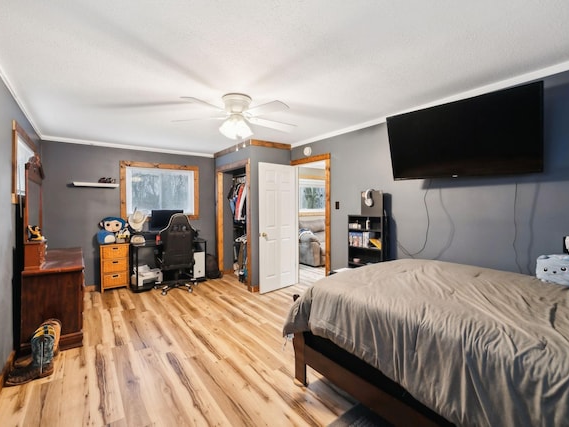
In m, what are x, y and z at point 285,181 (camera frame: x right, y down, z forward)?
(0.01, -0.53, 4.54)

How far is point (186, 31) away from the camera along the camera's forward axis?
163 centimetres

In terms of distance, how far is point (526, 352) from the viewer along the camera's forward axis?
1.15 metres

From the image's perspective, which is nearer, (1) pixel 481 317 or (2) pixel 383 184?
(1) pixel 481 317

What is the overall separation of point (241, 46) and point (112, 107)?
6.05 feet

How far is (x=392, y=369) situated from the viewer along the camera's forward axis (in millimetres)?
1492

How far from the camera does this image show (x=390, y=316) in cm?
156

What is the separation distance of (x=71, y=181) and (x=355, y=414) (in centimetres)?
487

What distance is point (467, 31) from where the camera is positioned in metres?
1.74

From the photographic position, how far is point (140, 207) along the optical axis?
4829 millimetres

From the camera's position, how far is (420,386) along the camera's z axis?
4.50 ft

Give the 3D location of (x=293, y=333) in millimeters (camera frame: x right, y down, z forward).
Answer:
(65, 918, 2098)

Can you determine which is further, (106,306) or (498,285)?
(106,306)

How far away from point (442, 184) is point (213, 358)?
2861 mm

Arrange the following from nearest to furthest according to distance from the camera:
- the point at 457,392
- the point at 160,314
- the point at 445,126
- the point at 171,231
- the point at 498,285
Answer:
the point at 457,392, the point at 498,285, the point at 445,126, the point at 160,314, the point at 171,231

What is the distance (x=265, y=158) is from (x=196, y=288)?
241 cm

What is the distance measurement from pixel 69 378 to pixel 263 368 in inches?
60.6

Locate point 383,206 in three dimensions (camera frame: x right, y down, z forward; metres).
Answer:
(1.19, -0.08, 3.35)

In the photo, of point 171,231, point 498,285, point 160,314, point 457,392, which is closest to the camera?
point 457,392

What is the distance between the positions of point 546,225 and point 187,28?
3.08m

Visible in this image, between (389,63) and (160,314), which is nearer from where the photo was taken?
(389,63)

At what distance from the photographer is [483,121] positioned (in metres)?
2.41

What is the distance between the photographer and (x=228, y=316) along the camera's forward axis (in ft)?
11.0
